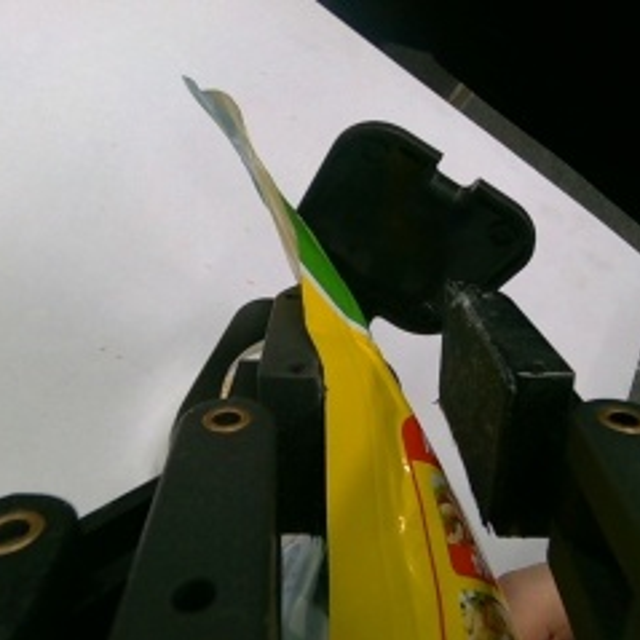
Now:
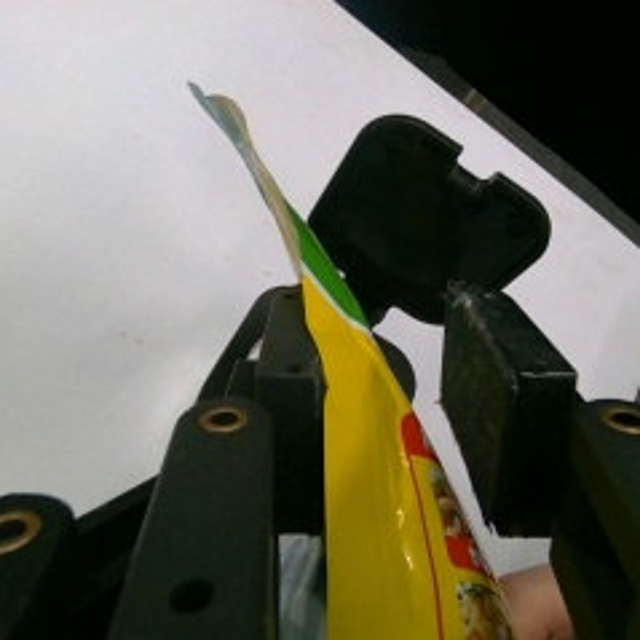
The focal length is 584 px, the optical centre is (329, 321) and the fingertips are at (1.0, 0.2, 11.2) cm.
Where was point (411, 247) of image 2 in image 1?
[392, 257]
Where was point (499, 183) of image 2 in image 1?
[481, 190]
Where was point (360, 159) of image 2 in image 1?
[337, 167]
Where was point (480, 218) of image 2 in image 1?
[463, 225]
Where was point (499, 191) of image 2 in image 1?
[481, 198]
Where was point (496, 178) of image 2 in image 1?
[477, 185]
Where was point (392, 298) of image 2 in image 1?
[374, 308]
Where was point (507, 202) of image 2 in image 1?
[490, 209]
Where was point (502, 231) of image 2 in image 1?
[485, 239]
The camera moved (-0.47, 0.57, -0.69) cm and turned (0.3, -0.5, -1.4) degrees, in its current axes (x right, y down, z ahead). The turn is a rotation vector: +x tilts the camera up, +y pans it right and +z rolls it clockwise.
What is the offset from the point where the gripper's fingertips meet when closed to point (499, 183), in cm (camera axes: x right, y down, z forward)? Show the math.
Same point in image 1: (481, 190)
Lens distortion: small
Corrected for the turn = (481, 190) rotated by (-0.3, 0.5, 1.4) degrees = (489, 197)
Shift in y = 197 - 183 = 14 px
Pixels from centre = 197 - 321 = -124 px
Depth = (focal length × move down - pixels from centre × move ahead) / shift = (584 × 0.57 - (-124) × (-0.69)) / 14 = (332.88 - 85.56) / 14 = 247.32 / 14 = 17.7 cm
Right of the camera = (x - centre x) × depth / focal length = (499 - 329) × 17.7 / 584 = 5.2 cm
Down from the camera = (y - centre y) × depth / focal length = (183 - 321) × 17.7 / 584 = -4.2 cm
Offset = (right, down, depth) - fingertips = (5.2, -4.2, 17.7) - (1.0, 0.2, 11.2) = (4.2, -4.4, 6.5) cm
Between the fingers? no
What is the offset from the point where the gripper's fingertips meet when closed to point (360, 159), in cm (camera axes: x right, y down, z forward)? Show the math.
Same point in image 1: (337, 167)
Lens distortion: small
Corrected for the turn = (337, 167) rotated by (-0.3, 0.5, 1.4) degrees = (346, 171)
Shift in x = 346 - 360 = -14 px
Pixels from centre = 346 - 329 = 17 px
Depth = (focal length × move right - pixels from centre × move ahead) / shift = (584 × (-0.47) - 17 × (-0.69)) / (-14) = (-274.48 - (-11.73)) / (-14) = -262.75 / (-14) = 18.8 cm
Right of the camera = (x - centre x) × depth / focal length = (360 - 329) × 18.8 / 584 = 1.0 cm
Down from the camera = (y - centre y) × depth / focal length = (159 - 321) × 18.8 / 584 = -5.2 cm
Offset = (right, down, depth) - fingertips = (1.0, -5.2, 18.8) - (1.0, 0.2, 11.2) = (0.0, -5.4, 7.6) cm
Between the fingers? no
